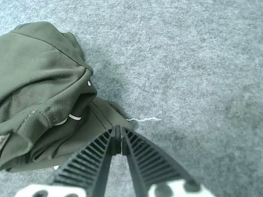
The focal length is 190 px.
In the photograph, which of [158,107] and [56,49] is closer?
[56,49]

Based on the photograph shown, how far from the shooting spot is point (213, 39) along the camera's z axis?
0.21m

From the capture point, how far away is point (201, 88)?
185 mm

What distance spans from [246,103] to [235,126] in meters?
0.03

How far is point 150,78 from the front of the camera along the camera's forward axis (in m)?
0.20

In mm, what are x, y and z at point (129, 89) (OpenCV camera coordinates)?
(-2, -10, 199)

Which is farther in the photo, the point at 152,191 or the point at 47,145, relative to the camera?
the point at 47,145

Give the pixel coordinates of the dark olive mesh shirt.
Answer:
(41, 82)

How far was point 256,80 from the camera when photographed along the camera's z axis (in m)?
0.18

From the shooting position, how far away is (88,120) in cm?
17.4

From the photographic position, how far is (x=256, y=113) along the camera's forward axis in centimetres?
16.7

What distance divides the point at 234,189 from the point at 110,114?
119 mm

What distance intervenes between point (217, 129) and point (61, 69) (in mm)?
142

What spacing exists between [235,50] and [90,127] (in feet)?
0.56

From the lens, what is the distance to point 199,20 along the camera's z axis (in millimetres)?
224

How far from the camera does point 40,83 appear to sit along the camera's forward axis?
0.13m

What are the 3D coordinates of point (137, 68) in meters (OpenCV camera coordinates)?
(0.008, -0.035, 0.209)

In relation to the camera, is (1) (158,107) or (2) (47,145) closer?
(2) (47,145)
